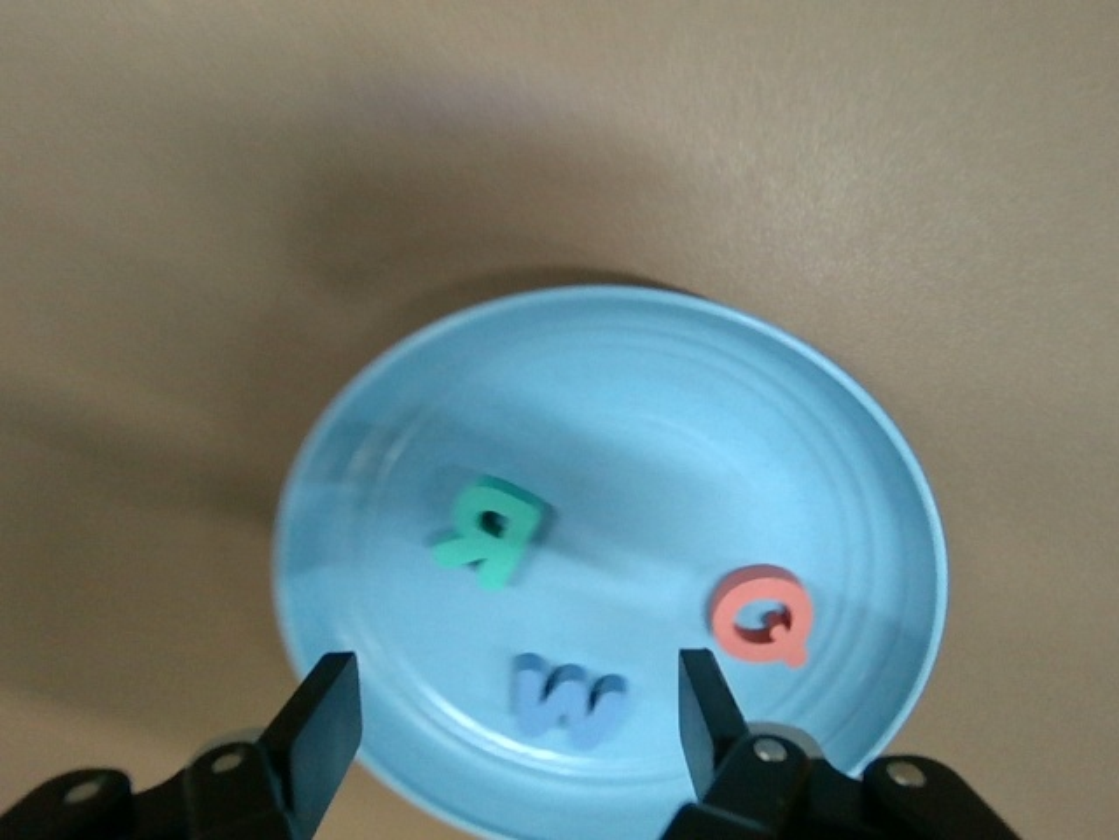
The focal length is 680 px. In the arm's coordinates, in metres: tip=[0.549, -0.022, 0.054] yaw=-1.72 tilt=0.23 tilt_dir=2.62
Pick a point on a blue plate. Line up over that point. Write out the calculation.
Blue plate: at (693, 447)
Spot straight below the gripper: (542, 551)
Gap right in the image: about 0.045 m
Gap up in the image: about 0.036 m
Image right, in the arm's axes = (cos(yaw), sin(yaw)) = (cos(-1.72), sin(-1.72)) = (-0.149, -0.989)
Image up, in the arm's axes = (-sin(yaw), cos(yaw)) = (0.989, -0.149)
Move = gap right * image right + gap up * image up = 0.045 * (-0.149, -0.989) + 0.036 * (0.989, -0.149) = (0.029, -0.050) m
Goal = tip + move = (0.549, -0.022) + (0.029, -0.050) = (0.578, -0.072) m
Distance to move = sqrt(0.029^2 + (-0.050)^2) = 0.058 m
Lined up already (within 0.02 m)? 0.058 >= 0.02, so no
